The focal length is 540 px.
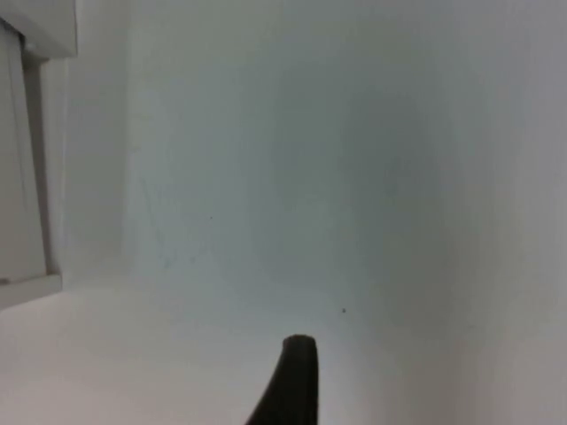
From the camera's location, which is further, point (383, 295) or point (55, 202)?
point (55, 202)

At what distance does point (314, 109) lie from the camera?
1.132 feet

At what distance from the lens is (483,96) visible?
335 millimetres

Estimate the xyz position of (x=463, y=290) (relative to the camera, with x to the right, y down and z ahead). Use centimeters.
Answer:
(10.7, 3.7, 32.2)

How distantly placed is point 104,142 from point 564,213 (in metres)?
0.29

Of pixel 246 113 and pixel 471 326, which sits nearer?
pixel 471 326

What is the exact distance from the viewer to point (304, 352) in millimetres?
105

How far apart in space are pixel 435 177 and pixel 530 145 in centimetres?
5.9

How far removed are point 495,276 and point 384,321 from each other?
7.1 cm

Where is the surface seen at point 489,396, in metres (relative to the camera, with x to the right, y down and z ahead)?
(0.119, 0.097, 0.314)

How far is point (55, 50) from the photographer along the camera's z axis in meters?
0.35

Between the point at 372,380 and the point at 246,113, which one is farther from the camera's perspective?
the point at 246,113

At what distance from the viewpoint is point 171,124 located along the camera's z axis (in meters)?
0.35

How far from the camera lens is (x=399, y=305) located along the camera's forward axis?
32.5 centimetres

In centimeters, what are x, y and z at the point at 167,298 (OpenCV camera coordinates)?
(-7.2, 4.5, 34.1)

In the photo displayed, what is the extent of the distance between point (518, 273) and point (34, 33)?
12.57 inches

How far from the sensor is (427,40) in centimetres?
34.2

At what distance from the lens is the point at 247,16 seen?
1.172 ft

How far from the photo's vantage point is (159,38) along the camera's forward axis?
0.36 m

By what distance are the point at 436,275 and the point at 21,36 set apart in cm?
29.0

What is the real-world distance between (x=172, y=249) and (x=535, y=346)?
0.23 meters
